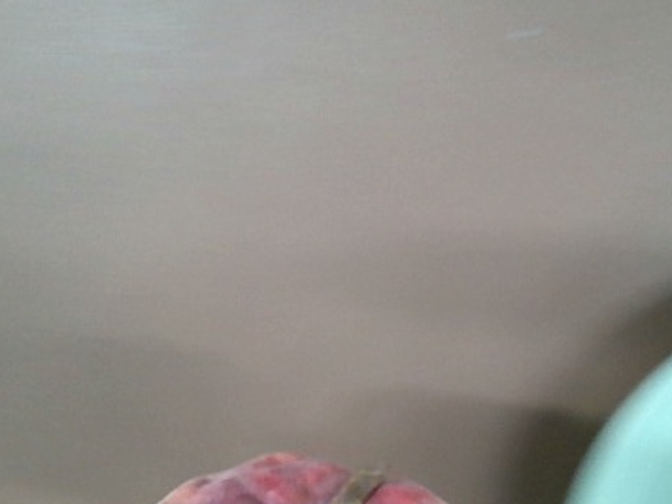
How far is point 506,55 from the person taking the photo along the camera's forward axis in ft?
0.86

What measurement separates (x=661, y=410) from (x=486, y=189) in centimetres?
10.1

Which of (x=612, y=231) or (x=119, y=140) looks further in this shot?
(x=119, y=140)

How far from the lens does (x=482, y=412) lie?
27.9 centimetres

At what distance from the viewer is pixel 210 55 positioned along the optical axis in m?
0.28

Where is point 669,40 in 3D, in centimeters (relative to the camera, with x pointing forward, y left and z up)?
(25.4, -11.5, 7.2)

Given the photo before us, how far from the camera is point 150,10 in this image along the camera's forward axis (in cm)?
27.6

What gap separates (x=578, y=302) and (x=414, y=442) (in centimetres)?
8.3

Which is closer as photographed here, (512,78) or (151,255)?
(512,78)

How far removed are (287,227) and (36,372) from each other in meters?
0.12

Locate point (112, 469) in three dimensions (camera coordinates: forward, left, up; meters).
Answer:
(0.303, 0.094, -0.092)

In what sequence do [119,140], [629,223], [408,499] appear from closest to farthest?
[408,499]
[629,223]
[119,140]

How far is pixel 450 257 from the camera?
27.3 centimetres

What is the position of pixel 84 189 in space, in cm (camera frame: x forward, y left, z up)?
(28.9, 9.7, 2.4)

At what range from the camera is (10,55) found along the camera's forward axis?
0.28 metres

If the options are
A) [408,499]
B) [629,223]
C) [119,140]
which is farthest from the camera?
[119,140]

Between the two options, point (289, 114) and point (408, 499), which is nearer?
point (408, 499)

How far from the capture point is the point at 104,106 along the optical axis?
28.3 cm

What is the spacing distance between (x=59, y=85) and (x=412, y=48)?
13.3 cm

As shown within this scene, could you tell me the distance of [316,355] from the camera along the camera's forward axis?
0.935 ft

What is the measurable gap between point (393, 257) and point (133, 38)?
0.411 feet

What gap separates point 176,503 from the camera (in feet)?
0.44

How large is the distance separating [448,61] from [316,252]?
0.08 meters
